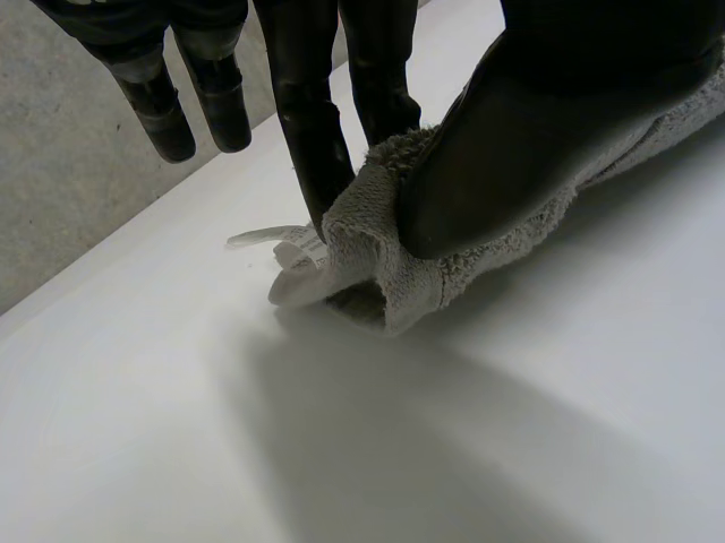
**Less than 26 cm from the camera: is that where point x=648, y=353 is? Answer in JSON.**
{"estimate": true}

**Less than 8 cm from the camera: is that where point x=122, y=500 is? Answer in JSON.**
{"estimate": false}

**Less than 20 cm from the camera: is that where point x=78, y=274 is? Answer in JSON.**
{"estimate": false}

